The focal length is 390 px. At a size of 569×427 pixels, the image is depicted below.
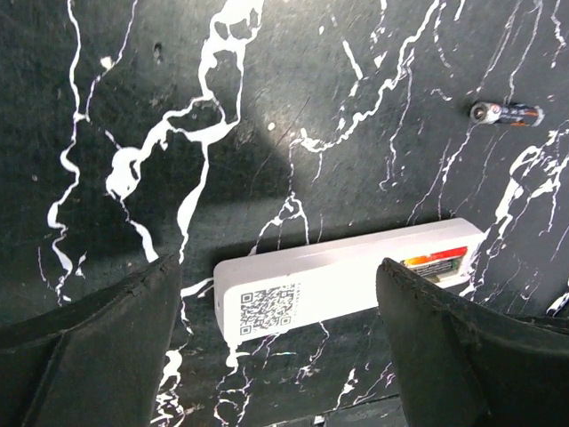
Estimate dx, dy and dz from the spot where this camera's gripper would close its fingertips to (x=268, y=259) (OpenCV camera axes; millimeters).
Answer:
(-4, 2, 27)

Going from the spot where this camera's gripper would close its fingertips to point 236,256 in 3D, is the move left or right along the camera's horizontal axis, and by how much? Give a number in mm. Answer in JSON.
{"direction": "left", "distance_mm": 20}

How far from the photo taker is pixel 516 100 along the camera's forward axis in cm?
19.8

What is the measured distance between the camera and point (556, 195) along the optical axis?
0.840 ft

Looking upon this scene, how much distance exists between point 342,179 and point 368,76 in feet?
0.15

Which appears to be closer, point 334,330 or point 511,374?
point 511,374

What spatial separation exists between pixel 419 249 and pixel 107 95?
157 millimetres

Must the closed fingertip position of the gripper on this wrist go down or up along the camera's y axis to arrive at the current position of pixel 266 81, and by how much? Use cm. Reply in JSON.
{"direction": "up", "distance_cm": 6.8}

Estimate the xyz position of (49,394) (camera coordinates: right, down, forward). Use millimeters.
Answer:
(-42, 32, 68)

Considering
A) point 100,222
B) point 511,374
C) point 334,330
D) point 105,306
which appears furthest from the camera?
point 334,330

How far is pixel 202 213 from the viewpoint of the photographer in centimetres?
16.0

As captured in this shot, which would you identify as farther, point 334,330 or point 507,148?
point 334,330

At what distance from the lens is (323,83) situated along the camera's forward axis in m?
0.15

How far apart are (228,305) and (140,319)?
0.180ft

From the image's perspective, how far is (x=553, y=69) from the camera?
7.73 inches

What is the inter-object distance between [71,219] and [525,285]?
0.32m

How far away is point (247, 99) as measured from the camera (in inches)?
5.63

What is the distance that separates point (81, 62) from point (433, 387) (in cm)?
13.5

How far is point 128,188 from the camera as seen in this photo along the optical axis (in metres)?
0.14

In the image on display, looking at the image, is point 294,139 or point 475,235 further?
point 475,235

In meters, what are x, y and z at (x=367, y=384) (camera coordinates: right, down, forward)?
(0.063, 0.129, 0.288)

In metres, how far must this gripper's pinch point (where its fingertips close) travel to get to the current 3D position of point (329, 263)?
0.04

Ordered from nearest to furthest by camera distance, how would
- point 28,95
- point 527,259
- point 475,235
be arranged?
1. point 28,95
2. point 475,235
3. point 527,259

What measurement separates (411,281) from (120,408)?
8.7cm

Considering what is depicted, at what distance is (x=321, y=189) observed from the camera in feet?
0.58

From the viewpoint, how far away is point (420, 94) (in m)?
0.17

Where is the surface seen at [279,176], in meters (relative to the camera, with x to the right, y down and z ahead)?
(-0.002, -0.016, 0.165)
